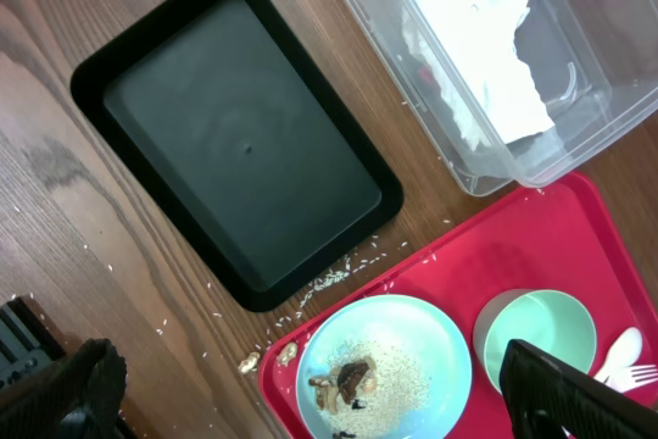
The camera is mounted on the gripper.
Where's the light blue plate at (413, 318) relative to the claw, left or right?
right
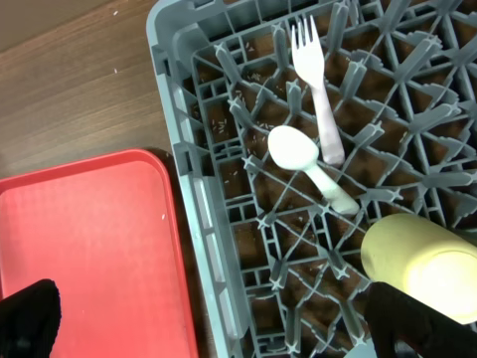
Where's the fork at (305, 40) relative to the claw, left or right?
right
